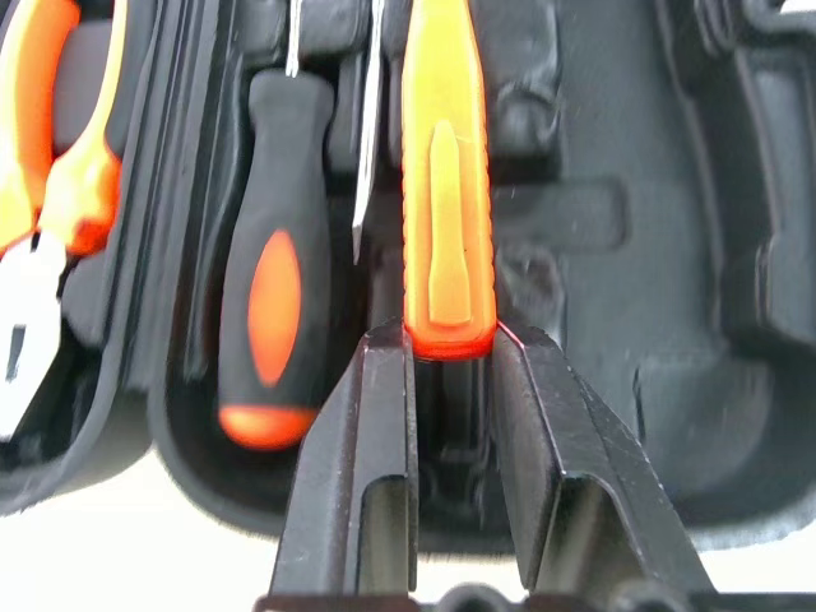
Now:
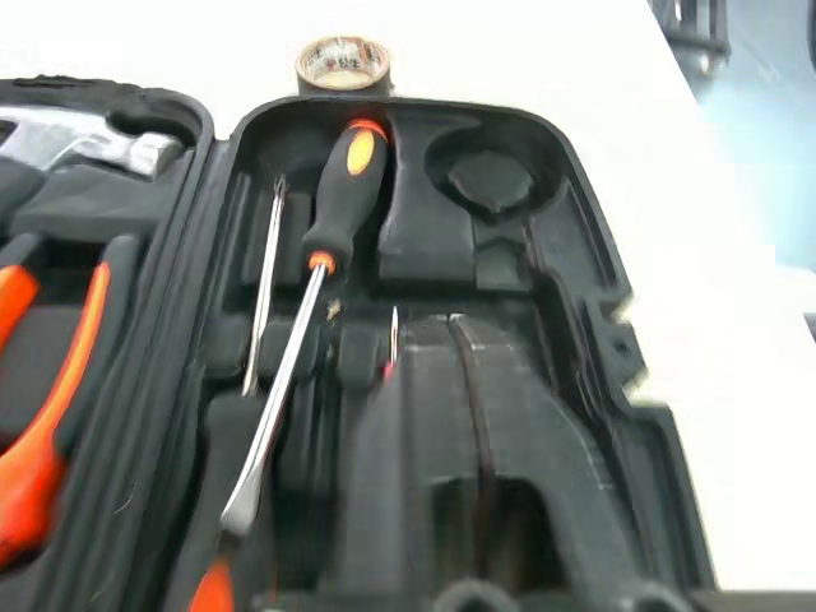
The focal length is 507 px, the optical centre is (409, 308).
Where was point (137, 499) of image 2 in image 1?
[185, 179]
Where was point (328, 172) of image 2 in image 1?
out of view
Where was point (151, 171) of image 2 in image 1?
out of view
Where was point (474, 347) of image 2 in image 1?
moved
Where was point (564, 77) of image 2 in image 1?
out of view
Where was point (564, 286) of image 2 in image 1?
out of view
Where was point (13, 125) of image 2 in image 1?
out of view
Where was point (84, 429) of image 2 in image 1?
[130, 123]
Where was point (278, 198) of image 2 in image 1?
out of view
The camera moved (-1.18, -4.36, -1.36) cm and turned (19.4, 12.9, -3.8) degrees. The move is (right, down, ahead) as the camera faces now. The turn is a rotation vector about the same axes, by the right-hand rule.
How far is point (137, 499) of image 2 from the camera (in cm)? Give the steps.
Match in image 1: (185, 179)
Lens distortion: small
With the camera's turn undone = (185, 179) rotated by (-19.4, -12.9, 3.8) degrees = (46, 329)
Parallax in y = 329 - 499 = -170 px
Pixels from centre = 329 - 308 = 21 px
Depth = (focal length * move down - pixels from centre * move ahead) / parallax = (507 * (-4.36) - 21 * (-1.36)) / (-170) = (-2210.52 - (-28.56)) / (-170) = -2181.96 / (-170) = 12.8 cm
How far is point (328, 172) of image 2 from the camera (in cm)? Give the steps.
Match in image 1: out of view, so can't triangulate
Estimated depth: about 19.8 cm
